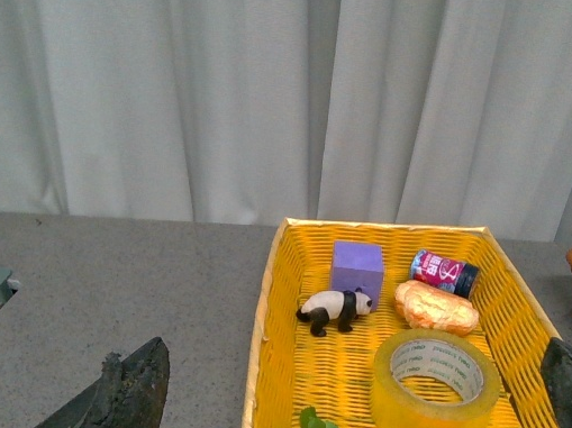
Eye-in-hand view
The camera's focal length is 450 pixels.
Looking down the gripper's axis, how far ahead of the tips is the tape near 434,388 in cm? 25.7 cm
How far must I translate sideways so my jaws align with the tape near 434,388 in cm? right by 11.8 cm
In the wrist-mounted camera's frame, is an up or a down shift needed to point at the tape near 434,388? down
